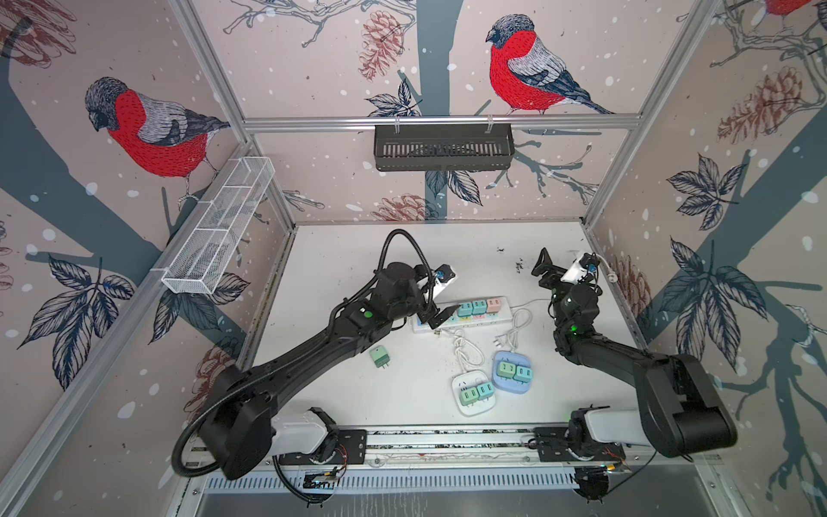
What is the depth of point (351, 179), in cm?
113.5
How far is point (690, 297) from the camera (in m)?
0.778
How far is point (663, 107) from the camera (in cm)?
88.7
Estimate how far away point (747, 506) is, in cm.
67.7
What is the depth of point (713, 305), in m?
0.712
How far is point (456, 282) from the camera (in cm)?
67.7
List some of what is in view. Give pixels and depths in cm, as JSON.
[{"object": "blue square socket cube", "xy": [500, 384], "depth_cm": 82.0}, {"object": "teal plug adapter right cluster", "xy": [485, 390], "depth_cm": 76.3}, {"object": "green plug adapter by strip", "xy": [505, 369], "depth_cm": 79.7}, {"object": "white square socket cube", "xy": [474, 392], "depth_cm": 75.9}, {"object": "teal plug adapter by strip", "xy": [524, 374], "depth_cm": 78.7}, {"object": "green plug adapter middle cluster", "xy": [468, 396], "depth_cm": 75.5}]
